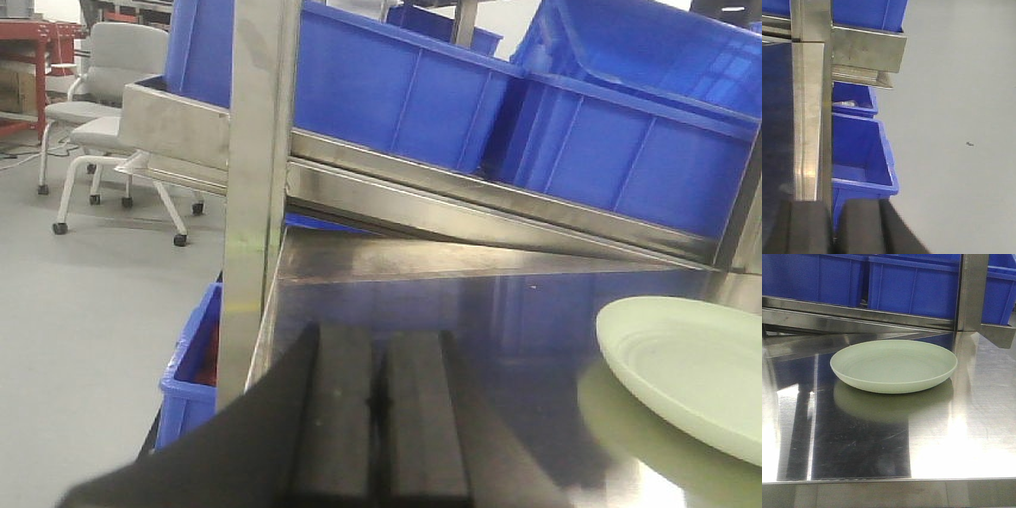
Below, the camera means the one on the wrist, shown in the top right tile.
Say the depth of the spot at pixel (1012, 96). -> Roughly 2.43 m.
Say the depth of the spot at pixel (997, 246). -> Roughly 1.39 m.
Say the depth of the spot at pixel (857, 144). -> Roughly 1.53 m.
